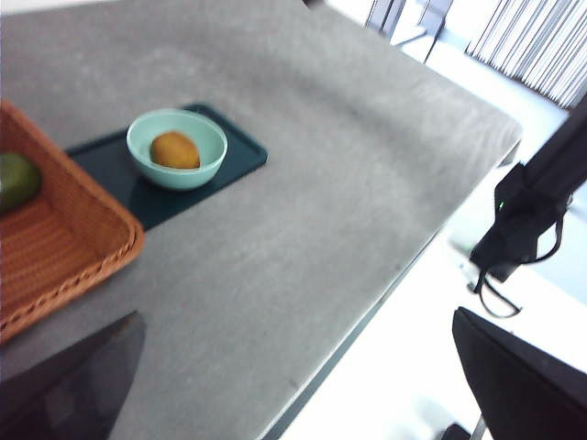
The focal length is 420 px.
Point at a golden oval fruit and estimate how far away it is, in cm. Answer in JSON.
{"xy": [175, 149], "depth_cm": 53.1}
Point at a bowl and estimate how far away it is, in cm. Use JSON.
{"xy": [184, 179], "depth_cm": 51.9}
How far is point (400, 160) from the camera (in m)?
0.726
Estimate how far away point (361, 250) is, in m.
0.557
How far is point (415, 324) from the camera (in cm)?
49.6
